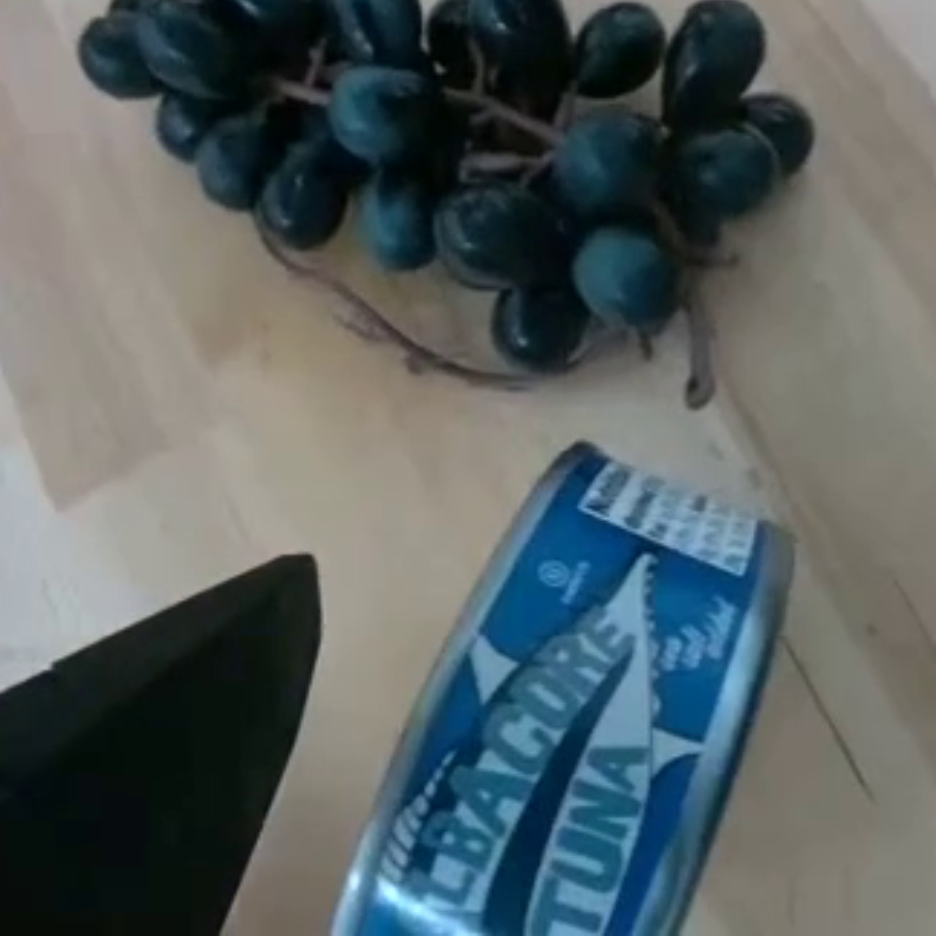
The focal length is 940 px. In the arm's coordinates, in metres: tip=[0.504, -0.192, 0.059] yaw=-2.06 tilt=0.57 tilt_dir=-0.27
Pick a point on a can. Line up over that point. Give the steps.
Can: at (541, 830)
Spot straight below the gripper: (657, 586)
Error right in the image ≈ -0.012 m
Error up in the image ≈ -0.024 m
Image right, in the arm's axes = (cos(yaw), sin(yaw)) = (cos(-2.06), sin(-2.06)) = (-0.470, -0.883)
Image up, in the arm's axes = (-sin(yaw), cos(yaw)) = (0.883, -0.470)
Move = error right * image right + error up * image up = -0.012 * (-0.470, -0.883) + (-0.024) * (0.883, -0.470) = (-0.016, 0.022) m
Target = tip + move = (0.504, -0.192) + (-0.016, 0.022) = (0.488, -0.170) m
Length of the move = sqrt((-0.016)^2 + 0.022^2) = 0.027 m
Lined up to begin with (within 0.02 m)? 0.027 >= 0.02, so no
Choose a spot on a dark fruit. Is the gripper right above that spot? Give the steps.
Dark fruit: at (720, 41)
Spot straight below the gripper: (657, 586)
Error right in the image ≈ 0.011 m
Error up in the image ≈ 0.096 m
Image right, in the arm's axes = (cos(yaw), sin(yaw)) = (cos(-2.06), sin(-2.06)) = (-0.470, -0.883)
Image up, in the arm's axes = (-sin(yaw), cos(yaw)) = (0.883, -0.470)
Move = error right * image right + error up * image up = 0.011 * (-0.470, -0.883) + 0.096 * (0.883, -0.470) = (0.080, -0.055) m
Target = tip + move = (0.504, -0.192) + (0.080, -0.055) = (0.584, -0.247) m
Length of the move = sqrt(0.080^2 + (-0.055)^2) = 0.097 m
Lined up (within 0.02 m)? 0.097 >= 0.02, so no
